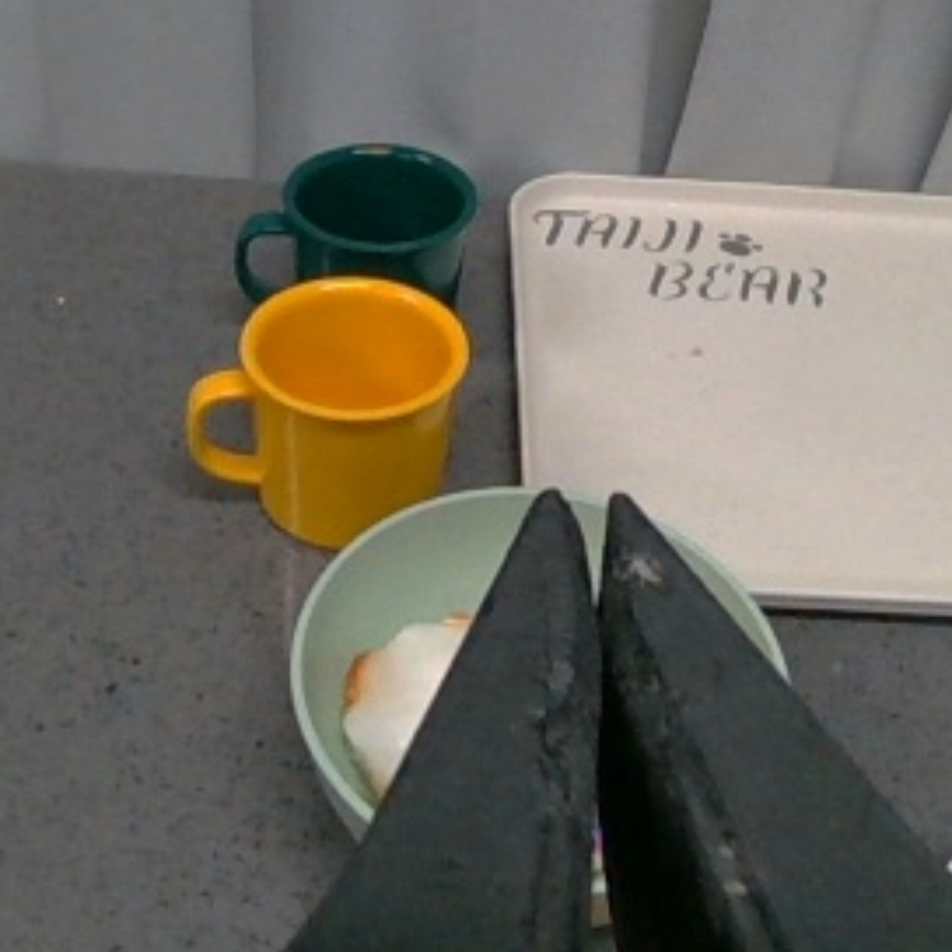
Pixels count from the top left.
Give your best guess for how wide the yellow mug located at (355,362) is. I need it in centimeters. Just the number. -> 8.4
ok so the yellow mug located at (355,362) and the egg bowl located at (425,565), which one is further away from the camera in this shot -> yellow mug
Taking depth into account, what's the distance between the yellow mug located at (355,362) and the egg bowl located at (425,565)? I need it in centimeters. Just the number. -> 10.0
